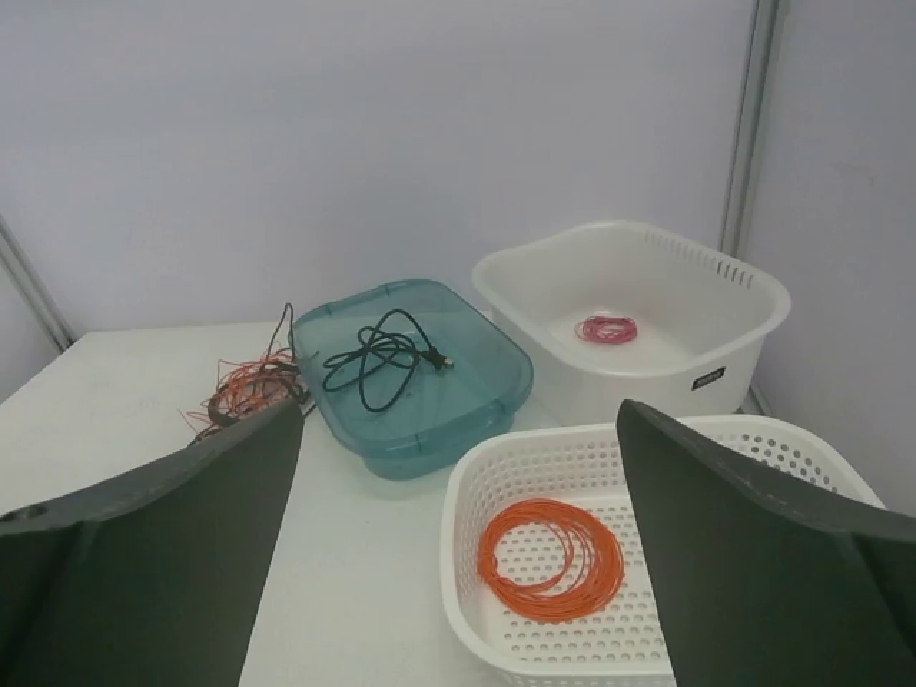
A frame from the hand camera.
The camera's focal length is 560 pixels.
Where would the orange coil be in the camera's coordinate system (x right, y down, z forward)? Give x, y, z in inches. (3.1, 8.9, 19.7)
